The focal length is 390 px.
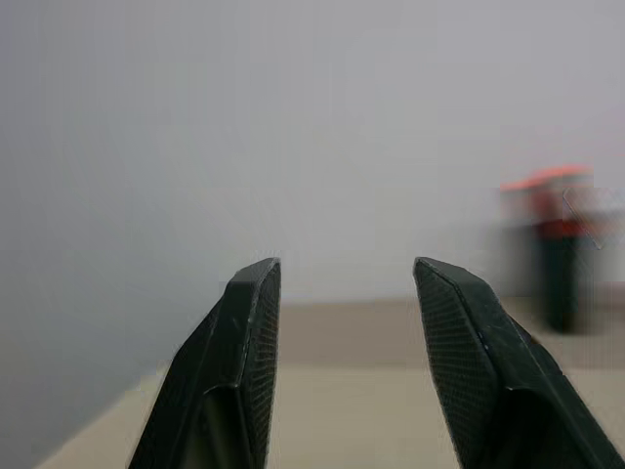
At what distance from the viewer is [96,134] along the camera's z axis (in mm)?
748

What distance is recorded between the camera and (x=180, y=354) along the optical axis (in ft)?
0.21

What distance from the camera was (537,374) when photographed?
0.06m

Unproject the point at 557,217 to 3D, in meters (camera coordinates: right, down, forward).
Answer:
(0.254, -0.020, 0.398)

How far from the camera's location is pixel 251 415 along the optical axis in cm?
6.4

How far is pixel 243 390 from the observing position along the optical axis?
0.06 meters

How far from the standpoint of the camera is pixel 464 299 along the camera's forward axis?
7.3 centimetres

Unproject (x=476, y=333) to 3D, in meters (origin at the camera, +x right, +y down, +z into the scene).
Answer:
(0.028, 0.017, 0.066)

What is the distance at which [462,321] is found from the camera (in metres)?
0.07

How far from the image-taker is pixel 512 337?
0.06 metres

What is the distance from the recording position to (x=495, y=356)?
61mm
